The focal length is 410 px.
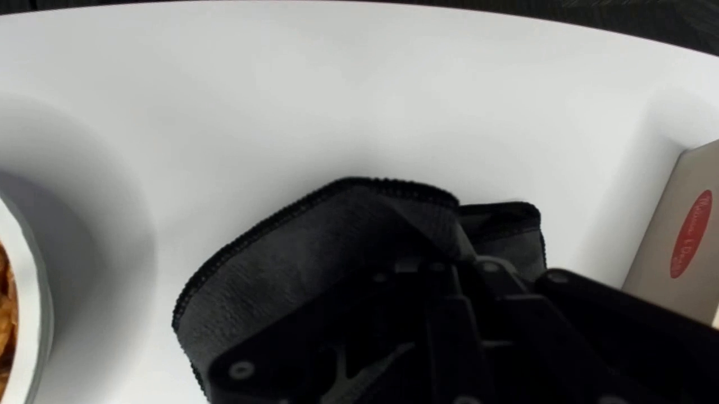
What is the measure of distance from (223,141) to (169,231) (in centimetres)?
5.6

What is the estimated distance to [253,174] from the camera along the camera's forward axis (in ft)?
0.739

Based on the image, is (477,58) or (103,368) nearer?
(103,368)

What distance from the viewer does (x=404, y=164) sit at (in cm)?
23.8

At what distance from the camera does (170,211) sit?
0.707 ft

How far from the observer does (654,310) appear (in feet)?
0.345

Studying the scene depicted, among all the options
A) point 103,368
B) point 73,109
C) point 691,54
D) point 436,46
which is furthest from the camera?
point 691,54

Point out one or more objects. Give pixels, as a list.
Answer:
- towel (292, 253)

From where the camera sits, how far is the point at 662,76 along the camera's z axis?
0.273 metres

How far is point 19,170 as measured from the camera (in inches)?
8.25

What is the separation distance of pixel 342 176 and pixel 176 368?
12.8cm

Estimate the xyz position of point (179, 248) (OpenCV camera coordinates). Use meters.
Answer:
(-0.094, 0.023, 0.212)

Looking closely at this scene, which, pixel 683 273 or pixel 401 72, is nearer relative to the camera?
pixel 683 273

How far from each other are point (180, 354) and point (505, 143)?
0.212 meters

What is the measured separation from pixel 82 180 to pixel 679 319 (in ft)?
0.826

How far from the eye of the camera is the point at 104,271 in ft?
0.673

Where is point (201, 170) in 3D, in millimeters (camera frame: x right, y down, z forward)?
(-86, -18, 222)

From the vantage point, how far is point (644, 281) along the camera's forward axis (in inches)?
8.83
